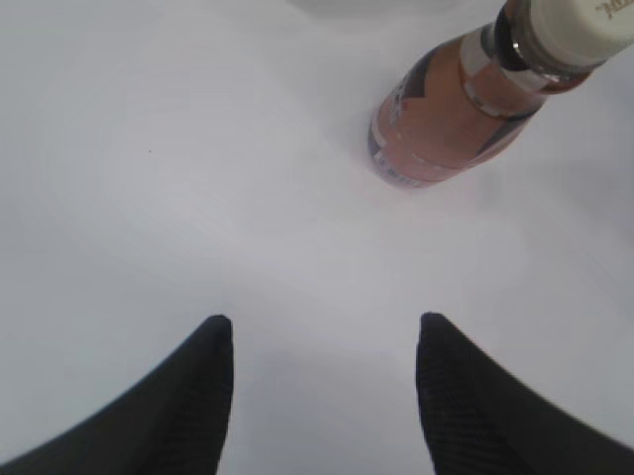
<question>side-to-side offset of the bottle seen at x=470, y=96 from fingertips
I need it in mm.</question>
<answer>right: 54 mm</answer>
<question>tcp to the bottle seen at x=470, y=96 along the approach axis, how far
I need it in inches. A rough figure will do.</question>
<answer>3 in</answer>
